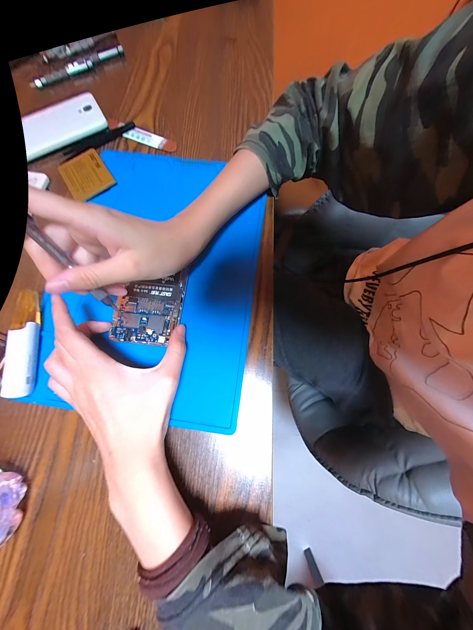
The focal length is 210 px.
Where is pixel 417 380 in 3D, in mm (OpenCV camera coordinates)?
(223, 81, 264)

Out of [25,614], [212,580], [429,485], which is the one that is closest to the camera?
[212,580]

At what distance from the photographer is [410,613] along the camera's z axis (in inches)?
7.47

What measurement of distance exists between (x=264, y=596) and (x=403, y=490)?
376mm

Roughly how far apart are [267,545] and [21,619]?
20.5cm

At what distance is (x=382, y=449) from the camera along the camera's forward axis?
0.421 meters

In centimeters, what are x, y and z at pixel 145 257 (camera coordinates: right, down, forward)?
(-7.4, -4.7, 17.4)

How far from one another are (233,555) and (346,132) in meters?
0.386

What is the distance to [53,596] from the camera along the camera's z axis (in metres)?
0.171

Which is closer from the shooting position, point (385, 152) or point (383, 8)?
point (383, 8)

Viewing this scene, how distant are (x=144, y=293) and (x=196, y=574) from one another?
0.730 ft

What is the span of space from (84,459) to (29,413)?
0.243ft

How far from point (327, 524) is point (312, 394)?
66.2 centimetres

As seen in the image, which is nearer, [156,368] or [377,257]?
[156,368]

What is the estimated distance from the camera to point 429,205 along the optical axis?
0.718 feet

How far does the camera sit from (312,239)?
1.986 ft

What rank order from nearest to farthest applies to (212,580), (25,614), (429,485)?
1. (212,580)
2. (25,614)
3. (429,485)

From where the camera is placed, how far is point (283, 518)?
815 mm

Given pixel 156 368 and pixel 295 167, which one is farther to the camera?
pixel 295 167

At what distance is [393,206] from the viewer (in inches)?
9.87

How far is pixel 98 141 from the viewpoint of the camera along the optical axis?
30.3cm

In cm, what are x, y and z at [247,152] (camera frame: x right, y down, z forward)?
(1.1, -17.4, 23.0)

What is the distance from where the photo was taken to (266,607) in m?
0.128
